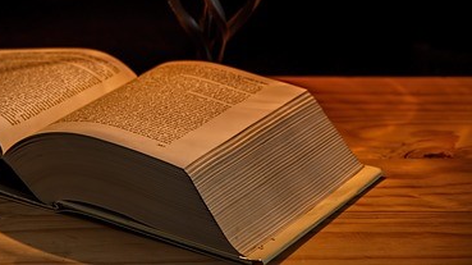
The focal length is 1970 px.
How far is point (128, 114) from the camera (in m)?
1.29
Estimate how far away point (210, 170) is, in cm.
122.4
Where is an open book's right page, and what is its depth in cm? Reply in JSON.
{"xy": [179, 109], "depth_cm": 129.8}
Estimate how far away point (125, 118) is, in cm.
128.1
